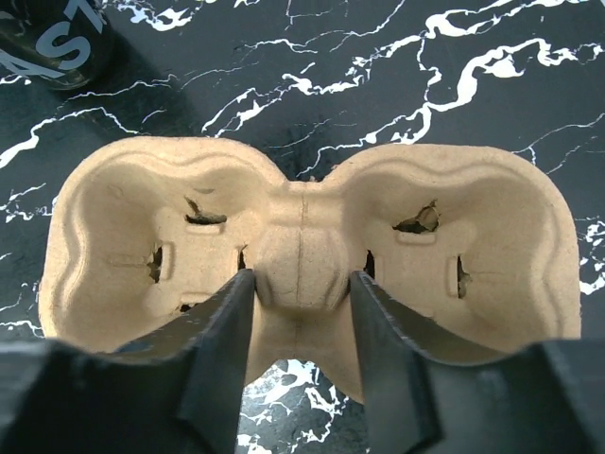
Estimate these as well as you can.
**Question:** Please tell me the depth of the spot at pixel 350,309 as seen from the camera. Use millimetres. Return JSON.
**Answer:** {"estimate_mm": 151}

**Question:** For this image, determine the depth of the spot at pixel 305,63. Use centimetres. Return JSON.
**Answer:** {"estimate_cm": 24.3}

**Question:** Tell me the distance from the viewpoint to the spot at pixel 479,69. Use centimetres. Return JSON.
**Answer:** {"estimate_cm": 23.6}

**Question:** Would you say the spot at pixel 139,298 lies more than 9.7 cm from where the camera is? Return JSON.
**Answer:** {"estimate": true}

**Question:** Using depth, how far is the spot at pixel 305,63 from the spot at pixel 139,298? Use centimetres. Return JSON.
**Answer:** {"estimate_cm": 17.6}

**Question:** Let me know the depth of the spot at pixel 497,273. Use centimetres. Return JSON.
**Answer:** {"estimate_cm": 16.3}

